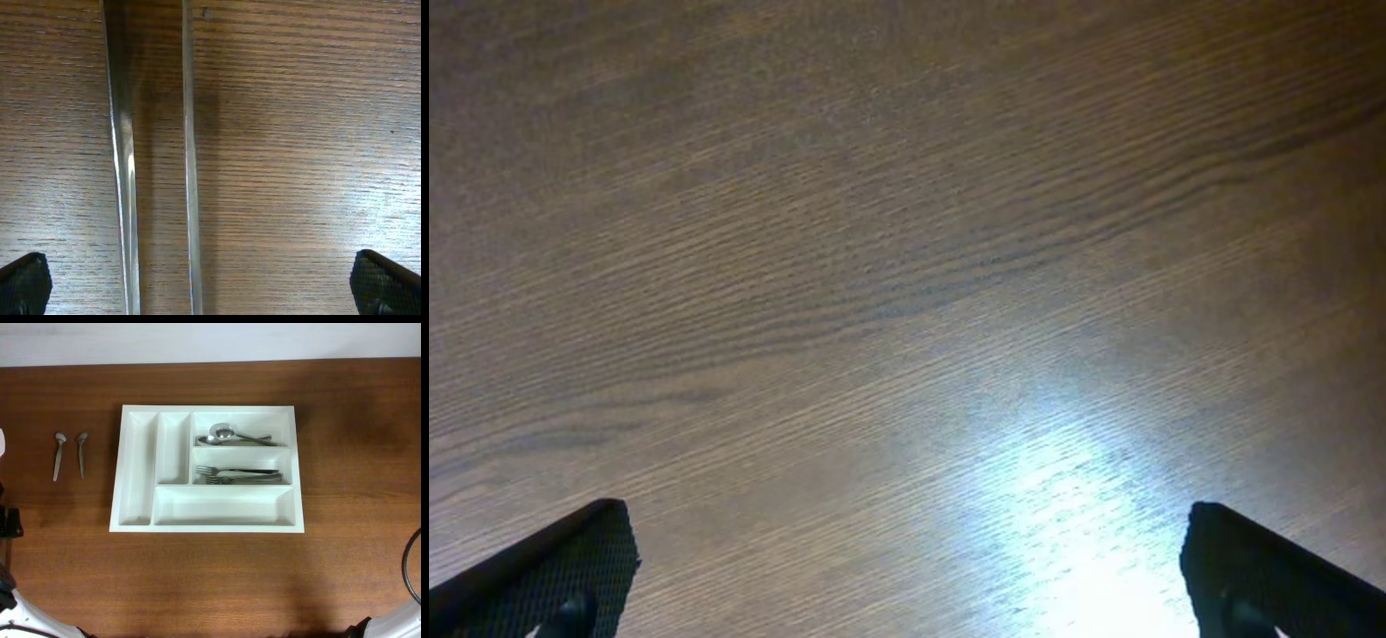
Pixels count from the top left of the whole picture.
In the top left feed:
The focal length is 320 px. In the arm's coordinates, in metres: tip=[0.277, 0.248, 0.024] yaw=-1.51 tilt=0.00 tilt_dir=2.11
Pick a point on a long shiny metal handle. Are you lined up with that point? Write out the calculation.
Long shiny metal handle: at (126, 174)
Going straight down, the gripper lands at: (201, 201)
Gap right in the image ~ -0.028 m
Gap up in the image ~ 0.012 m
Image right, in the arm's axes = (cos(yaw), sin(yaw)) = (cos(-1.51), sin(-1.51)) = (0.061, -0.998)
Image up, in the arm's axes = (-sin(yaw), cos(yaw)) = (0.998, 0.061)
Move = gap right * image right + gap up * image up = -0.028 * (0.061, -0.998) + 0.012 * (0.998, 0.061) = (0.010, 0.029) m
New position = tip + move = (0.277, 0.248) + (0.010, 0.029) = (0.287, 0.277) m
Distance to move = sqrt(0.010**2 + 0.029**2) = 0.031 m
Lined up (within 0.02 m)? 0.031 >= 0.02, so no
